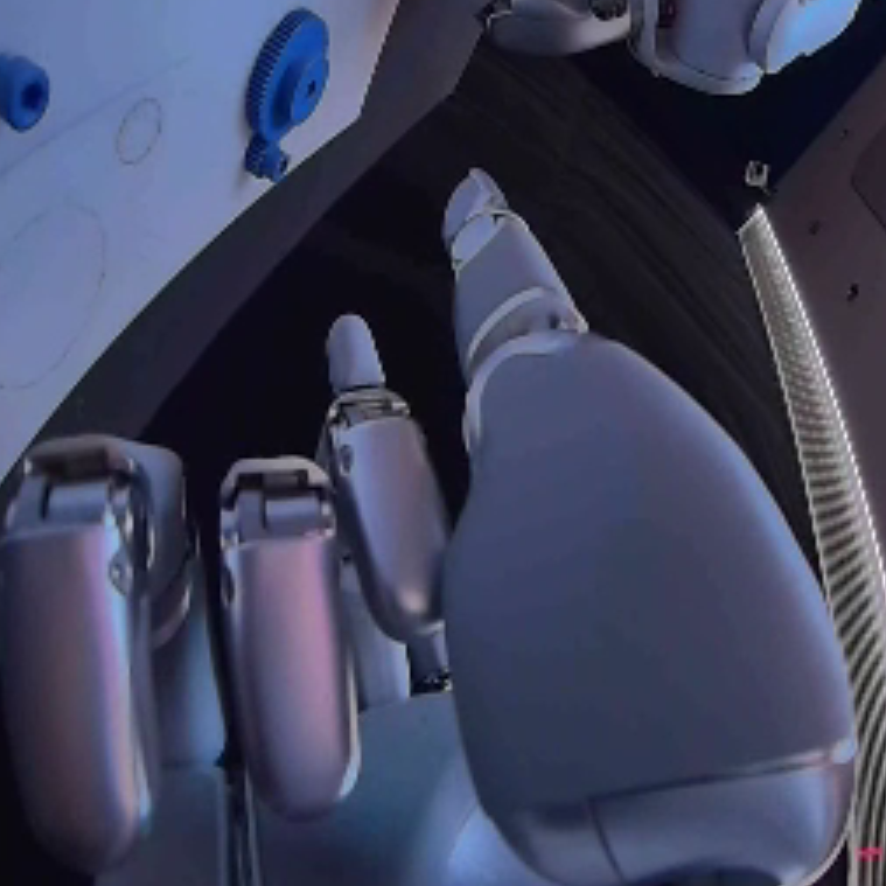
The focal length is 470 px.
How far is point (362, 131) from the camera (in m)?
0.442
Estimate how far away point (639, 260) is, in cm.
158.4
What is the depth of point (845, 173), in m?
1.991
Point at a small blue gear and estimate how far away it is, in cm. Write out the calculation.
Location: (288, 78)
Endpoints: (252, 169), (313, 17)
Apparent size = sqrt((313 - 252)**2 + (169 - 17)**2) = 164 px
Actual size ~ 7.6 cm
Depth = focal length * actual size / apparent size = 470 * 7.6 / 164 = 21.8 cm
